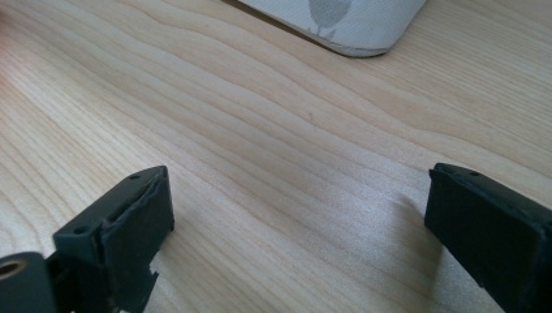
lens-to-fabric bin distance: 0.120m
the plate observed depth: no plate visible
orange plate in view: no
